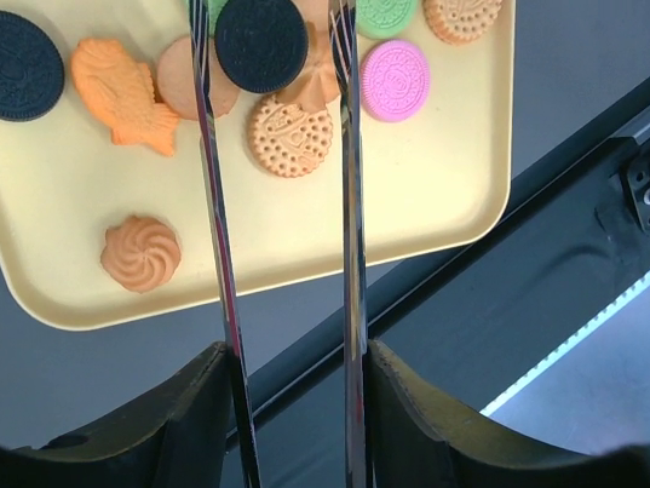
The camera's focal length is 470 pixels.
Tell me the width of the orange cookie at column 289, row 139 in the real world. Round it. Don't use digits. five centimetres
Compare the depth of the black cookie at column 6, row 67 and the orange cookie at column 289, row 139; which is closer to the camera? the black cookie
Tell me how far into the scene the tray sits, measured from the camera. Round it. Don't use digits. twenty-four centimetres
